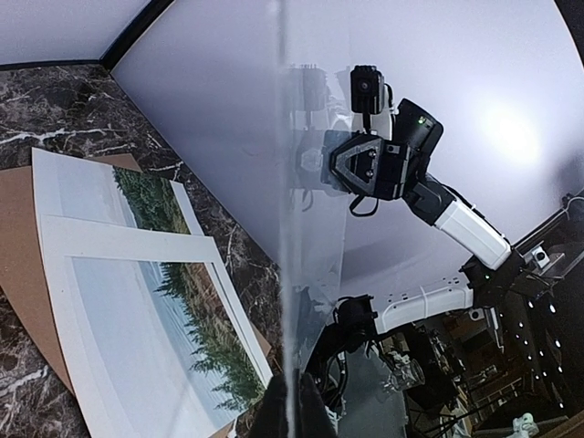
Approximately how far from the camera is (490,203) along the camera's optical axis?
65.2 centimetres

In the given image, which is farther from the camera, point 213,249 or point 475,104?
point 475,104

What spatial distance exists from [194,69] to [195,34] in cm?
8.1

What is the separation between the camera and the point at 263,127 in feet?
2.13

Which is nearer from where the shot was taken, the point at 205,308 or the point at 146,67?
the point at 205,308

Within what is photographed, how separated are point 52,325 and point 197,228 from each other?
31.5cm

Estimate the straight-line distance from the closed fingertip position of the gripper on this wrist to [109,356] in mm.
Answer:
261

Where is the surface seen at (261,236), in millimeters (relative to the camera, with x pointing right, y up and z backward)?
(-55, -40, -756)

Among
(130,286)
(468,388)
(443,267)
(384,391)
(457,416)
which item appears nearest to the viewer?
(130,286)

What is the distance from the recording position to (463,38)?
516mm

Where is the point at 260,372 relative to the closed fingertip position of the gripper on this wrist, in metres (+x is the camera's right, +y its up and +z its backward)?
(-0.038, -0.176, -0.342)

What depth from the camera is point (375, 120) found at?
0.33 metres

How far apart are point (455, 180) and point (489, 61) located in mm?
288

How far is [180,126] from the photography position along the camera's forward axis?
2.165 ft

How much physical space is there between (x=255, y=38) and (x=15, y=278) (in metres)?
0.59

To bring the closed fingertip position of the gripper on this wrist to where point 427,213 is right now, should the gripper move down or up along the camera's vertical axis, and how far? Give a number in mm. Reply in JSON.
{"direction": "up", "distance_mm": 64}

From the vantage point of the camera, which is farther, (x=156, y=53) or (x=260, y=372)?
(x=156, y=53)

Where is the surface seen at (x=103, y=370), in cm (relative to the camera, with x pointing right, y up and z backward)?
(-17.7, -14.8, -24.8)

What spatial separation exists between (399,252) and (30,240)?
701 mm

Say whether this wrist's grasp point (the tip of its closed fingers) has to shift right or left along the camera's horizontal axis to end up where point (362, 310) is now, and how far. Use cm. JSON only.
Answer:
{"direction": "right", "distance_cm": 14.4}

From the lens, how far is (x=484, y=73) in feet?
1.76

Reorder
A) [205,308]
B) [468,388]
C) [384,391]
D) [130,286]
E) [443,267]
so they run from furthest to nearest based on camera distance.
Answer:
[468,388]
[384,391]
[443,267]
[205,308]
[130,286]

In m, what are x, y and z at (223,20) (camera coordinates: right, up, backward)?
(-0.128, 0.420, -0.560)

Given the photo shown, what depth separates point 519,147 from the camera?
0.59 m

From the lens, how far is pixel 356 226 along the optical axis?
0.69m

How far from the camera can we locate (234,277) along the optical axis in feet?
1.76

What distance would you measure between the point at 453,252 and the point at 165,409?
0.68m
